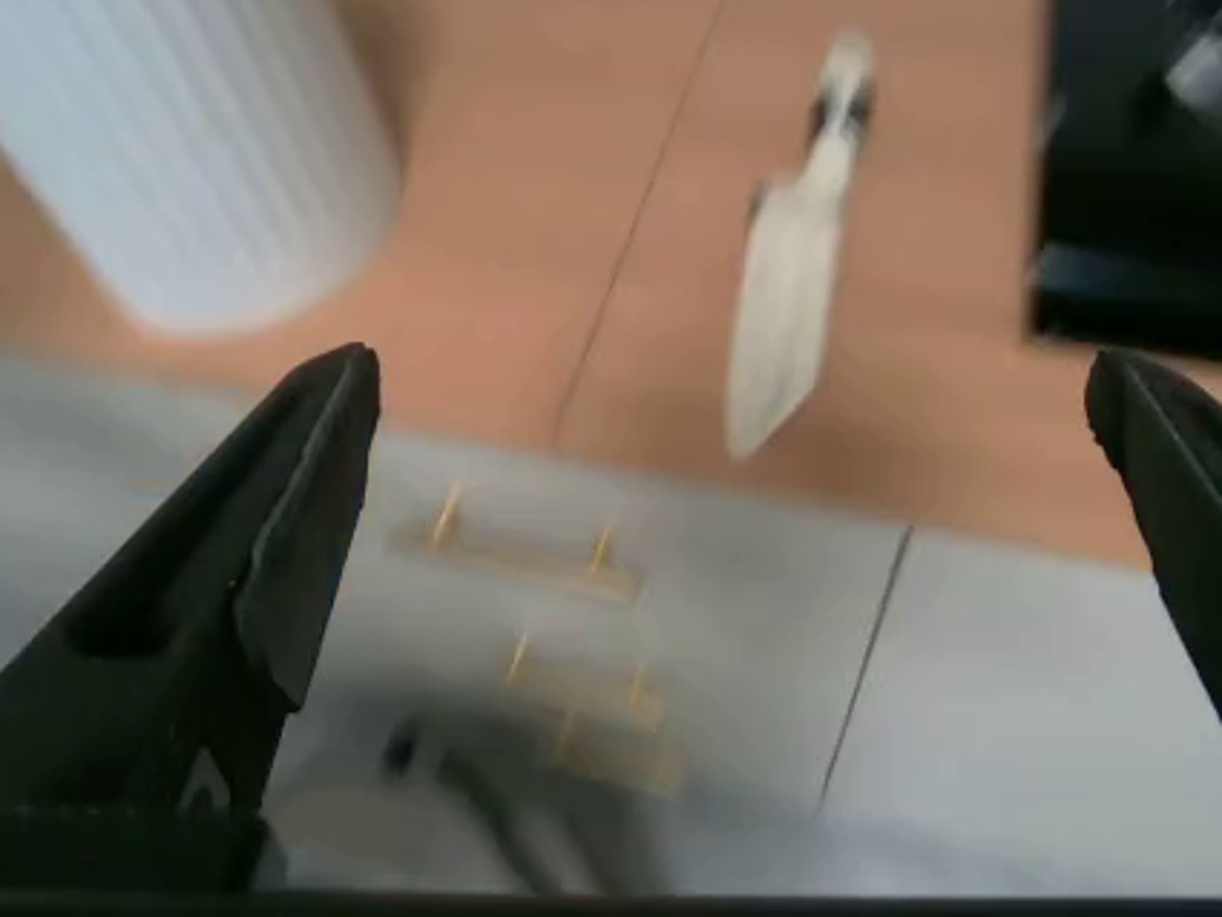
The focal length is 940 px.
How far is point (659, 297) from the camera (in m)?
0.456
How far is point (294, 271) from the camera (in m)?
0.430
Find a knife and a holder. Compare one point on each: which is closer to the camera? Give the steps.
Knife: pixel (797, 271), depth ≈ 44.4 cm
Holder: pixel (133, 96), depth ≈ 33.2 cm
Compare the depths: 33.2 < 44.4
Answer: holder
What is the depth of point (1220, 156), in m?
0.485
